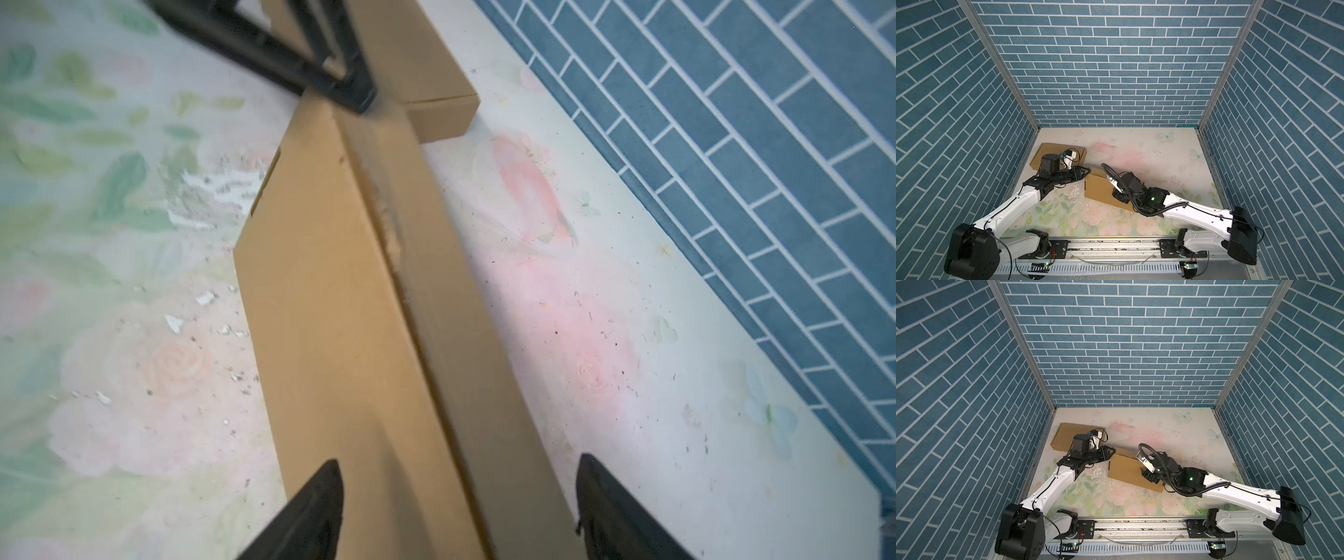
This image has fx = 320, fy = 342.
Prompt: How far left or right should I steer the arm to line up with the paper box at (339, 315)?
A: right 0.052 meters
B: left 0.052 meters
Response: B

Prompt: At what distance from the camera does the paper box at (339, 315) appear?
A: 0.147 meters
B: 0.104 meters
Response: A

